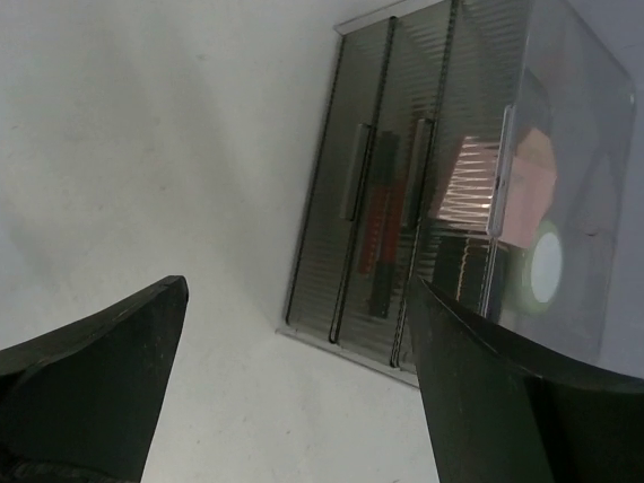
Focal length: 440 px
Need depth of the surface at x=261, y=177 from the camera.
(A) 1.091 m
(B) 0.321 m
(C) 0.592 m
B
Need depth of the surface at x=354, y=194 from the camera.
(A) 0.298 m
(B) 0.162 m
A
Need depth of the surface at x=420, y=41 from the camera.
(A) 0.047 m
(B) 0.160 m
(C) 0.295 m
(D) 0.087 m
C
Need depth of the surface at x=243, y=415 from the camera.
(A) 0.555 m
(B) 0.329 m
B
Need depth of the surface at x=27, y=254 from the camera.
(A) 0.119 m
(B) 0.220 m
B
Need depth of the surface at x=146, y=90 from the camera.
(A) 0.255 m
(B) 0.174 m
A
